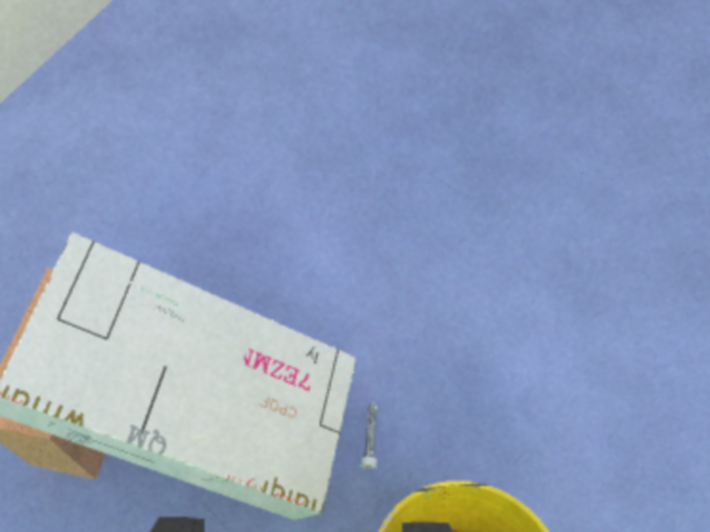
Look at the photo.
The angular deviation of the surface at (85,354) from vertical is 60°.
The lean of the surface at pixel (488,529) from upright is 5°.
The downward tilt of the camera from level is 55°.
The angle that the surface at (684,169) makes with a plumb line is 90°.
